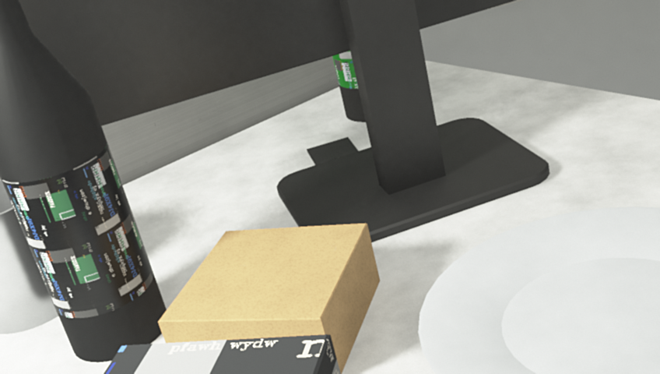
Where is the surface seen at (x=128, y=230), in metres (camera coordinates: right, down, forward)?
(-0.145, 0.031, 0.627)

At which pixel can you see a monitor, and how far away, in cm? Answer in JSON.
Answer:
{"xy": [283, 35], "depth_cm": 71.4}

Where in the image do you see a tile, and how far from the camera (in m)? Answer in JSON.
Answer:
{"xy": [331, 150], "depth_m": 0.902}

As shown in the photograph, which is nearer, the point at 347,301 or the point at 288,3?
the point at 347,301

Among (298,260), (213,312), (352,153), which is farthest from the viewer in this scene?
(352,153)

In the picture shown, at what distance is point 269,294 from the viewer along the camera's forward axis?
1.890 feet

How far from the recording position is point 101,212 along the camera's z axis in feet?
1.980

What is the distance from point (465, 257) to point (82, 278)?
0.895 feet

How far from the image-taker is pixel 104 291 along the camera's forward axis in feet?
2.031

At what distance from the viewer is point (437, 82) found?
1027mm

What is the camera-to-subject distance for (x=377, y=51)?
714 mm

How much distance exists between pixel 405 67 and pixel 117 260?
0.930 ft

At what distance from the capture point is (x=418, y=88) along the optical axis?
28.99 inches

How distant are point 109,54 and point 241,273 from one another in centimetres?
20.9

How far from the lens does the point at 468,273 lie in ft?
2.027

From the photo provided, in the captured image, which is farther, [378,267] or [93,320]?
[378,267]

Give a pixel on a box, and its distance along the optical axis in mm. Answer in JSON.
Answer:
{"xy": [279, 287], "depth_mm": 582}

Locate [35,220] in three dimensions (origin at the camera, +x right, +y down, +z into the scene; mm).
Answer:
(-201, 23, 594)

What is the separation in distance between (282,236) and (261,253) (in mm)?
25

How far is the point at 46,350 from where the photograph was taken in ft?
2.215
